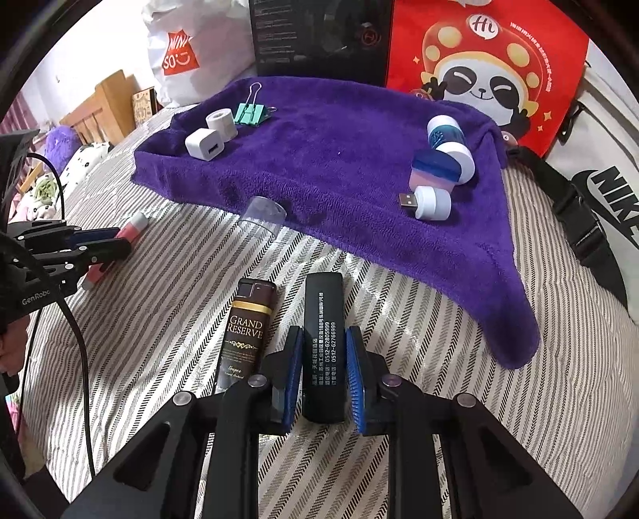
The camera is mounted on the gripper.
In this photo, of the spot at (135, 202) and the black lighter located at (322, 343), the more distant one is the spot at (135, 202).
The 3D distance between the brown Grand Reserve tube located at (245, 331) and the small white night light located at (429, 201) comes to 13.4cm.
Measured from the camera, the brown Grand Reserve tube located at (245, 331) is 11.9cm away.
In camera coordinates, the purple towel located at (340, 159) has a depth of 19.4cm.
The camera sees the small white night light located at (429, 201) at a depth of 14.3cm.
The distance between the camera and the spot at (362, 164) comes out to 19.1cm.
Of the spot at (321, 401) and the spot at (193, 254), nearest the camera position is the spot at (321, 401).
